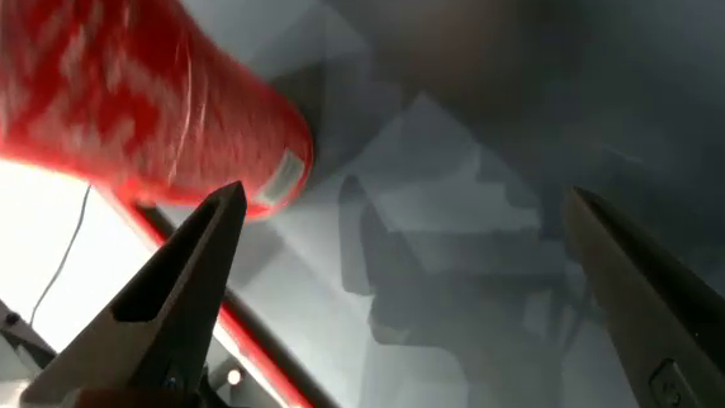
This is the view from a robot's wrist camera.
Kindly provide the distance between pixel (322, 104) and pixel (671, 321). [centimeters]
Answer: Around 19.4 cm, point to point.
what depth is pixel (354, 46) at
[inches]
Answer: About 9.3 in from the camera.
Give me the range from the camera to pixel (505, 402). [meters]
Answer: About 0.195 m from the camera.
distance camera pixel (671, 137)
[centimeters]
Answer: Around 18.8 cm.
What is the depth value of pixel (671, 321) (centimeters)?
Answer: Maybe 7.5 cm.
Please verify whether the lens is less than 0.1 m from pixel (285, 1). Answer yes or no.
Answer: no
